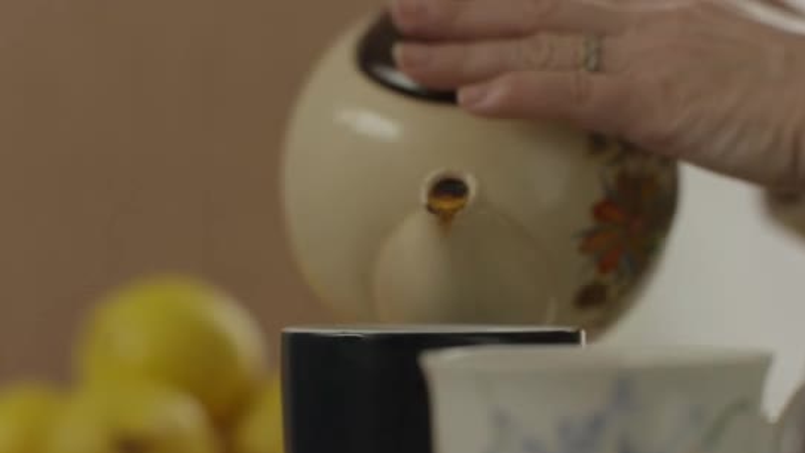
The teapot spout at 461,265 is roughly 57 mm across.
A string stretched from the teapot spout at 461,265 to the yellow lemon at 177,340 would measure 380 mm.
